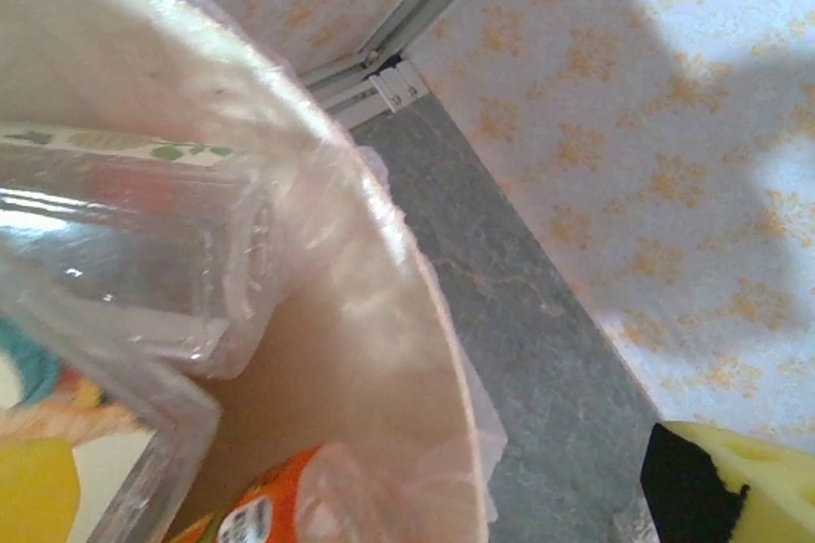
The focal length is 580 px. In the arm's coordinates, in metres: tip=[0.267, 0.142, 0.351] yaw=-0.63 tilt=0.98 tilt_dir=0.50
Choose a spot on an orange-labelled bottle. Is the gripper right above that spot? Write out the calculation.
Orange-labelled bottle: at (241, 531)
Going straight down, the gripper lands at: (70, 474)
Error right in the image ≈ 0.003 m
Error up in the image ≈ -0.015 m
Image right, in the arm's axes = (cos(yaw), sin(yaw)) = (cos(-0.63), sin(-0.63)) = (0.808, -0.589)
Image up, in the arm's axes = (-sin(yaw), cos(yaw)) = (0.589, 0.808)
Move = error right × image right + error up × image up = 0.003 × (0.808, -0.589) + (-0.015) × (0.589, 0.808) = (-0.006, -0.014) m
New position = tip + move = (0.267, 0.142) + (-0.006, -0.014) = (0.261, 0.128) m
Distance to move = √((-0.006)² + (-0.014)²) = 0.015 m
Lined up (within 0.02 m)? 0.015 < 0.02, so yes
